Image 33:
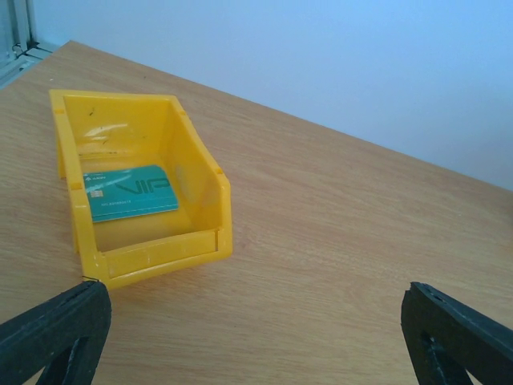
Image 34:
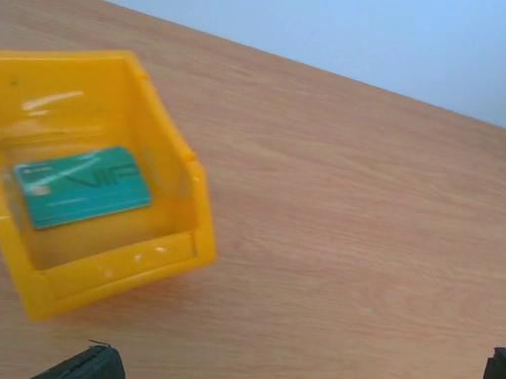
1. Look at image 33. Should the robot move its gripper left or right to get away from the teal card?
right
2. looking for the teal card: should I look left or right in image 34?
left
